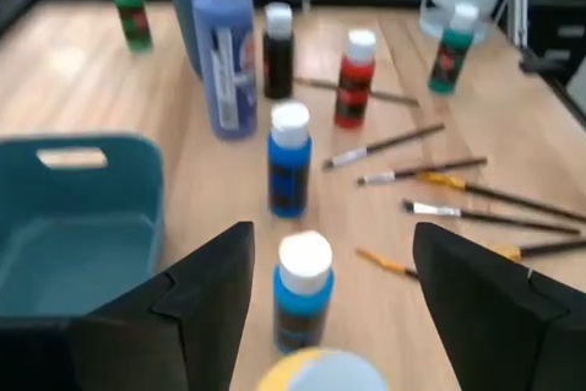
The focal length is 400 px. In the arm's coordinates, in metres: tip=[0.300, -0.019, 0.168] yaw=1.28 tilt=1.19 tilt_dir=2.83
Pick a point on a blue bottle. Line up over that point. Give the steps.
Blue bottle: pixel (304, 283)
Going straight down, the gripper lands: below the image
Offset right in the image ≈ -0.005 m
Offset up in the image ≈ 0.040 m
Image right, in the arm's axes = (cos(yaw), sin(yaw)) = (cos(1.28), sin(1.28)) = (0.287, 0.958)
Image up, in the arm's axes = (-sin(yaw), cos(yaw)) = (-0.958, 0.287)
Move = offset right · image right + offset up · image up = -0.005 · (0.287, 0.958) + 0.040 · (-0.958, 0.287) = (-0.040, 0.007) m
New position = tip + move = (0.300, -0.019) + (-0.040, 0.007) = (0.260, -0.012) m
Distance to move = √((-0.040)² + 0.007²) = 0.041 m
Lined up before the move (within 0.02 m)? 0.041 ≥ 0.02, so no
